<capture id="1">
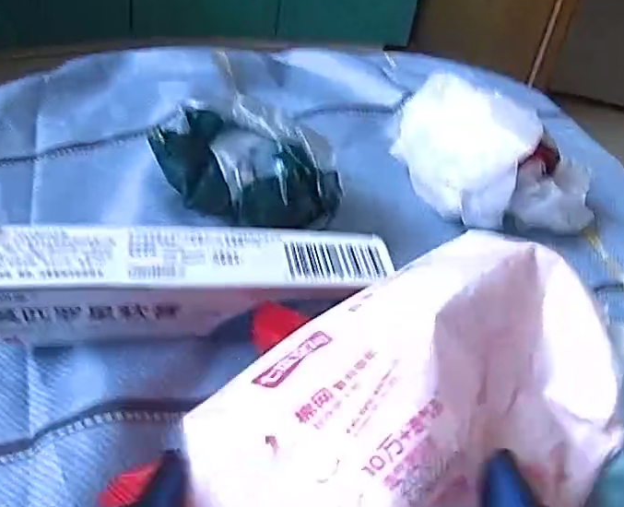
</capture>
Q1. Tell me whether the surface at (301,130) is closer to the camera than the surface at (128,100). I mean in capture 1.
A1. Yep

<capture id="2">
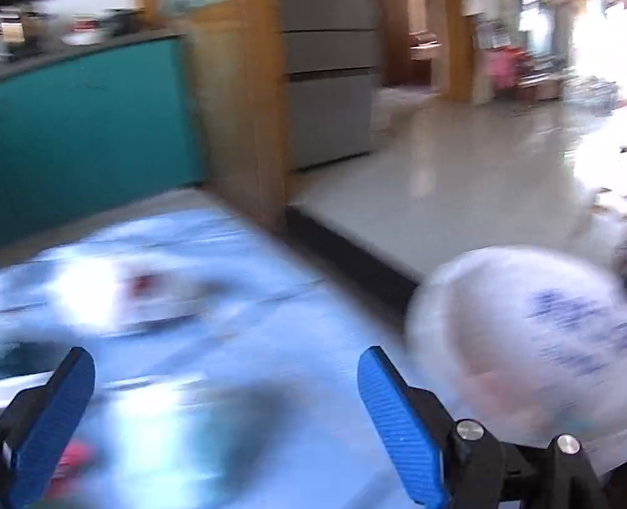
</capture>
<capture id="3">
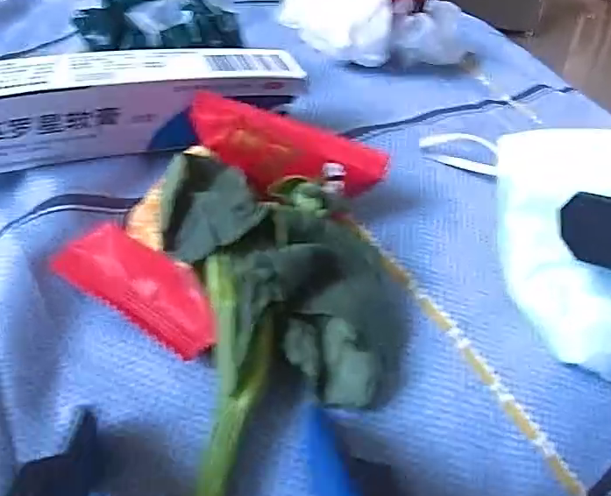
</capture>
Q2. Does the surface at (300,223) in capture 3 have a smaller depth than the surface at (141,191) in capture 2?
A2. Yep

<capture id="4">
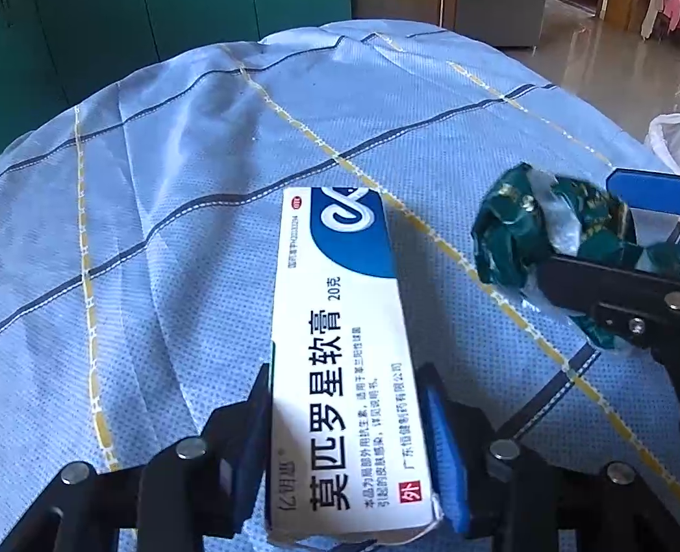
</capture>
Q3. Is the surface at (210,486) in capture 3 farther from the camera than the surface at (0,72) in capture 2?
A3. Nope

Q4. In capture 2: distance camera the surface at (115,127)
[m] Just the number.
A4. 1.393

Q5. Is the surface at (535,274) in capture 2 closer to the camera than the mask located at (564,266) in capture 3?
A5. Nope

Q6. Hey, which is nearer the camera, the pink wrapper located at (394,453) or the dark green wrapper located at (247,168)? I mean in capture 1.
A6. pink wrapper

